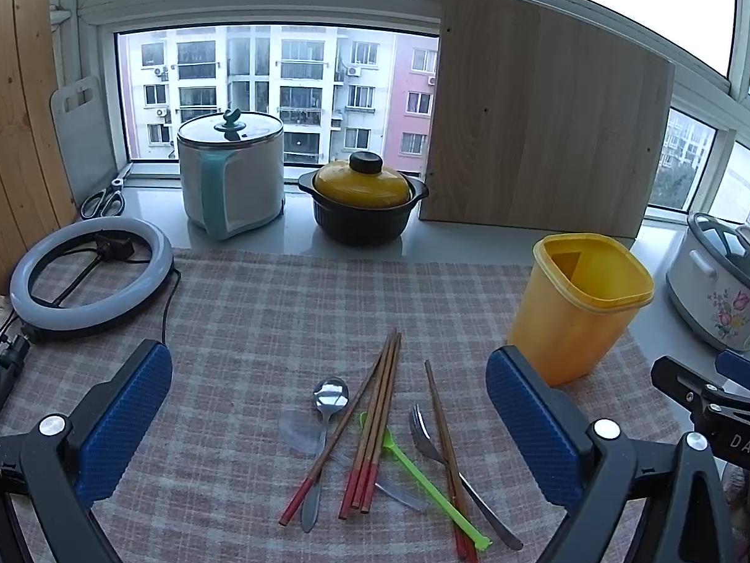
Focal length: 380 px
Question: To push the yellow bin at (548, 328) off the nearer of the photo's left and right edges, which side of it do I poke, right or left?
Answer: left

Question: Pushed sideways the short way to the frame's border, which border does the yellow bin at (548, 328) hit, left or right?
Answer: right

